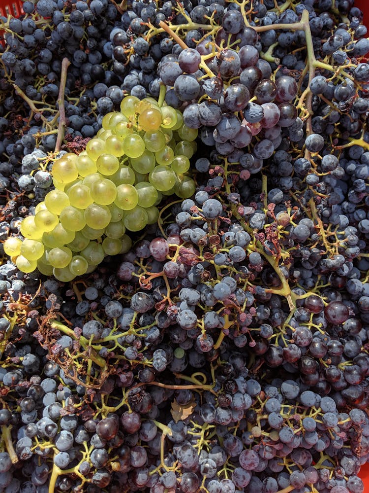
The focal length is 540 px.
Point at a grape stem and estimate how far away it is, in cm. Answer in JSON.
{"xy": [61, 104], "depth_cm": 37.9}
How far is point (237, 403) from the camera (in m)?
0.34
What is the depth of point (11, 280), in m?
0.35
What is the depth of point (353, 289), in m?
0.37
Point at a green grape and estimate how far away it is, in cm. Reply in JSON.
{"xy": [65, 168], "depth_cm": 32.3}
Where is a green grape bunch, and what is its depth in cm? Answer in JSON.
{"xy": [107, 190], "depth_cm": 31.4}
